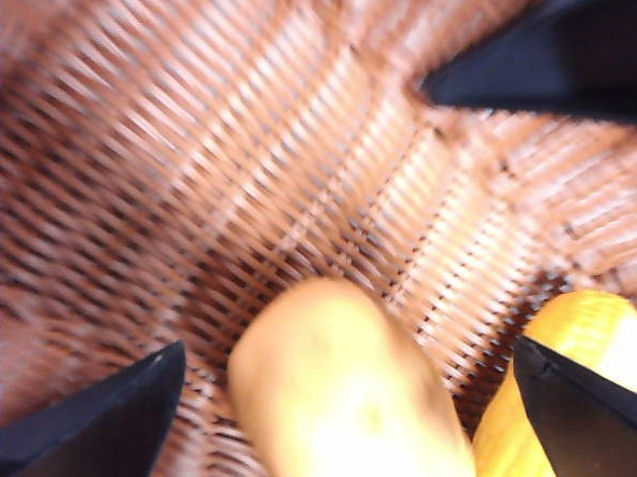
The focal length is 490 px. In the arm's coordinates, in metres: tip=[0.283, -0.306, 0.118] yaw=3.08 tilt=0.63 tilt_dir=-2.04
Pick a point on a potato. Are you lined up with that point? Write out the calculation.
Potato: pixel (343, 406)
Spot straight below the gripper: (342, 355)
Gap right in the picture ≈ -0.001 m
Gap up in the picture ≈ -0.013 m
Picture right, in the arm's axes = (cos(yaw), sin(yaw)) = (cos(3.08), sin(3.08)) = (-0.998, 0.062)
Picture up, in the arm's axes = (-sin(yaw), cos(yaw)) = (-0.062, -0.998)
Move = gap right · picture right + gap up · picture up = -0.001 · (-0.998, 0.062) + (-0.013) · (-0.062, -0.998) = (0.002, 0.013) m
Goal = tip + move = (0.283, -0.306) + (0.002, 0.013) = (0.285, -0.293) m
Length of the move = √(0.002² + 0.013²) = 0.013 m
Lined up (within 0.02 m)? 0.013 < 0.02, so yes
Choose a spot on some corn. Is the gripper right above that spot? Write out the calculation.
Corn: pixel (580, 341)
Spot straight below the gripper: (342, 355)
Gap right in the picture ≈ 0.097 m
Gap up in the picture ≈ 0.006 m
Picture right, in the arm's axes = (cos(yaw), sin(yaw)) = (cos(3.08), sin(3.08)) = (-0.998, 0.062)
Picture up, in the arm's axes = (-sin(yaw), cos(yaw)) = (-0.062, -0.998)
Move = gap right · picture right + gap up · picture up = 0.097 · (-0.998, 0.062) + 0.006 · (-0.062, -0.998) = (-0.097, 0.000) m
Goal = tip + move = (0.283, -0.306) + (-0.097, 0.000) = (0.186, -0.306) m
Length of the move = √((-0.097)² + 0.000²) = 0.097 m
Lined up (within 0.02 m)? 0.097 ≥ 0.02, so no
